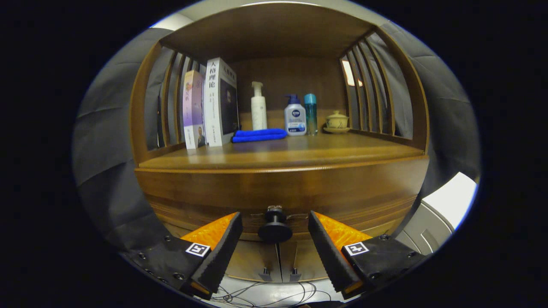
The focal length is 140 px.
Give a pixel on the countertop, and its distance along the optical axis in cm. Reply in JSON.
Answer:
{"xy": [299, 154], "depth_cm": 18.3}

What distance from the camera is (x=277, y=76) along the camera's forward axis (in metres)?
0.43

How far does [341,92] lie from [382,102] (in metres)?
0.22

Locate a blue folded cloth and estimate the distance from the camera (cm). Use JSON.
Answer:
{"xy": [259, 135], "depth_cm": 34.1}

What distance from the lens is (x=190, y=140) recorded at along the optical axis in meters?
0.29

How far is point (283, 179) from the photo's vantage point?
0.15m

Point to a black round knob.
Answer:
(275, 229)

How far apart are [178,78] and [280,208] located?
43.6 centimetres

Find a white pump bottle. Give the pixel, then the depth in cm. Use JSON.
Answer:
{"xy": [258, 107], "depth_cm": 36.7}

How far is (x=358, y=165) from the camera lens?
14.6cm

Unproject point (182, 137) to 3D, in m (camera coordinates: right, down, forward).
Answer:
(-0.256, -0.067, 0.313)

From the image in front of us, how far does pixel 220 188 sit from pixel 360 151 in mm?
196

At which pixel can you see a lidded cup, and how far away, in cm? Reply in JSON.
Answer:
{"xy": [337, 121], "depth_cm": 39.0}

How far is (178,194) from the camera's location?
16.7 cm

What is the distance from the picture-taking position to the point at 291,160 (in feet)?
0.52

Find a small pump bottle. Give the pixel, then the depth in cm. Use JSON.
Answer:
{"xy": [295, 117], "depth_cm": 37.1}

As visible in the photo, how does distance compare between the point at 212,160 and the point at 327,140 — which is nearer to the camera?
the point at 212,160

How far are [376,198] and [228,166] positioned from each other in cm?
21.1

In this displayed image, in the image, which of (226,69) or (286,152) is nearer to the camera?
(286,152)

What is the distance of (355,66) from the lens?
307 millimetres

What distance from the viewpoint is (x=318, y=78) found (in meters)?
0.42

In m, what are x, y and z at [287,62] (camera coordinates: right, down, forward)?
(0.038, -0.420, 0.407)
